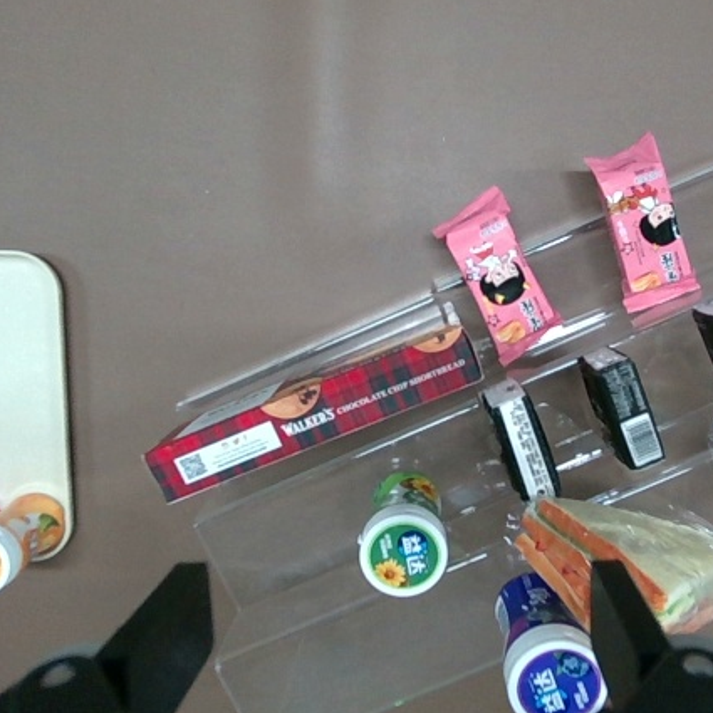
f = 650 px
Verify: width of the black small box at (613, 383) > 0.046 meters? no
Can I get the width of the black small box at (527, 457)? 0.028 meters
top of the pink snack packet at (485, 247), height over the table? 0.068 meters
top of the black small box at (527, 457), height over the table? 0.145 meters
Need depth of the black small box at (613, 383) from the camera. 0.413 meters
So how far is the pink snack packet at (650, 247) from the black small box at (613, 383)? 0.126 meters
